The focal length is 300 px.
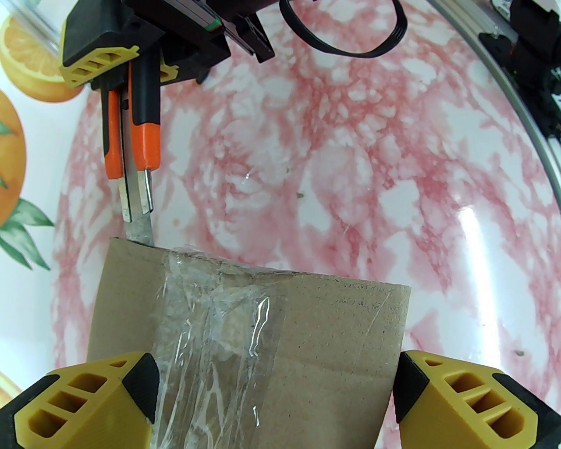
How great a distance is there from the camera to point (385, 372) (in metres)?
0.078

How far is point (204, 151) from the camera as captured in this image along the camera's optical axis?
337mm

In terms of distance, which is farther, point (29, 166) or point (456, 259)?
point (29, 166)

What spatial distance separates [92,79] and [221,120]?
0.238m

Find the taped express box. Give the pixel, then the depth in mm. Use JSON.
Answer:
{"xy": [333, 333], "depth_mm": 87}

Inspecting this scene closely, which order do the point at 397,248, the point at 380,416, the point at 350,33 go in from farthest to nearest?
1. the point at 350,33
2. the point at 397,248
3. the point at 380,416

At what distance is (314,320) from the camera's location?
90 millimetres

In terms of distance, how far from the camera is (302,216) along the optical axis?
0.279 m

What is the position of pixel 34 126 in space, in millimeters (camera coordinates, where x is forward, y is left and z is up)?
(368, 435, 180)

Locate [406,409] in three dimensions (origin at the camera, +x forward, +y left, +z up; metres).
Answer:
(0.076, -0.044, -0.061)

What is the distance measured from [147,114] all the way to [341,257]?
0.201 meters

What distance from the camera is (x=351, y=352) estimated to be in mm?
83

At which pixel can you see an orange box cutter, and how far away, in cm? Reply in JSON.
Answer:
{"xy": [142, 145], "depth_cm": 10.9}

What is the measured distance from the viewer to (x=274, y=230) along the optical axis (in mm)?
282

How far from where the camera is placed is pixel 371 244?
253 mm

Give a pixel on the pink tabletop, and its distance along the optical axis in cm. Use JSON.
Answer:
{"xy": [350, 176], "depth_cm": 27.7}

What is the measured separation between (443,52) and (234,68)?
0.297m

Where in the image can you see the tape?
[210,333]

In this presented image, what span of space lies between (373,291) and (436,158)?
0.768ft

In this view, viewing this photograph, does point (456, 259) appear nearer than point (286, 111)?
Yes

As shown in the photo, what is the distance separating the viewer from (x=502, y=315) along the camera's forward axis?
0.195 m
